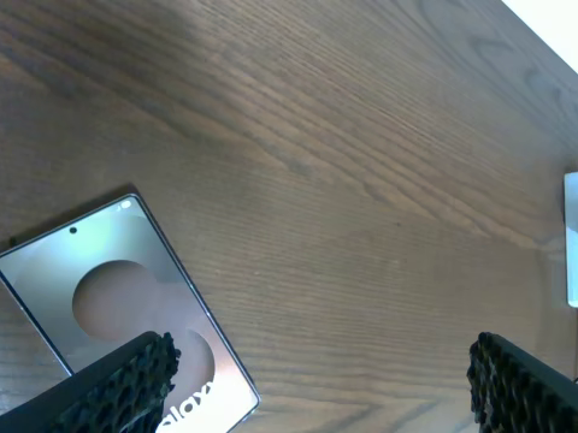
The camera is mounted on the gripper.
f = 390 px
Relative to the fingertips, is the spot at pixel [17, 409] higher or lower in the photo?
lower
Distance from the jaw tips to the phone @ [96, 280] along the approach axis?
11.1 cm
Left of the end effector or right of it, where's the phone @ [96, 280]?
left
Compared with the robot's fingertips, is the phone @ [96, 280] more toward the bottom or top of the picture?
top
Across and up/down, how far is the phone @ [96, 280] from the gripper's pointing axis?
left: 12.8 cm; down: 5.8 cm
